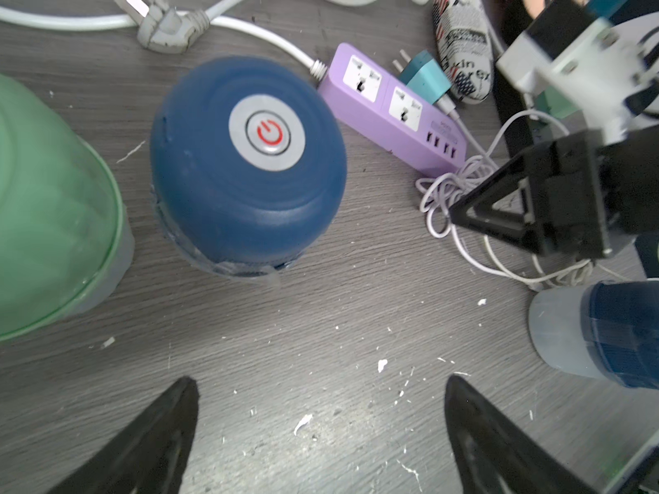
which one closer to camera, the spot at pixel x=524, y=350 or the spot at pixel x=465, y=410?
The spot at pixel x=465, y=410
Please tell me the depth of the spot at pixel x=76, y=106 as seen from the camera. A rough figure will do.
17 centimetres
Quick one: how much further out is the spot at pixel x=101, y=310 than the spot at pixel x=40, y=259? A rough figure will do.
7 centimetres
